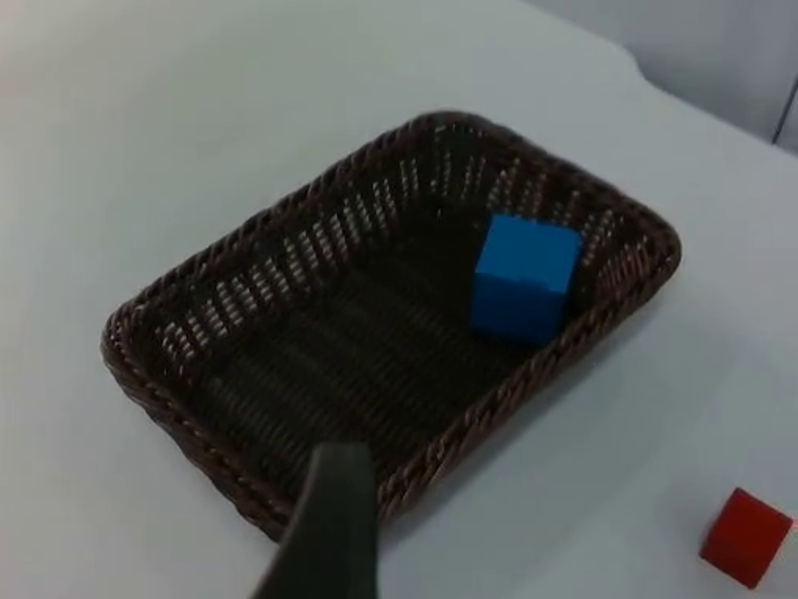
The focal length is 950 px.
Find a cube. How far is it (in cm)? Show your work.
Position in the image: (525, 276)
Edge pixels: (506, 339), (538, 221)
Span in the image = √((538 - 506)² + (339 - 221)²) = 122 px
True span ≈ 7.3 cm
Depth = focal length · true span / span in the image = 950 · 7.3 / 122 = 56.8 cm
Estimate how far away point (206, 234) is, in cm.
67.4
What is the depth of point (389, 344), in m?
0.583
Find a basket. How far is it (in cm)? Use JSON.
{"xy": [203, 301], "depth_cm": 55.9}
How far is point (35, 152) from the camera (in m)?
0.743
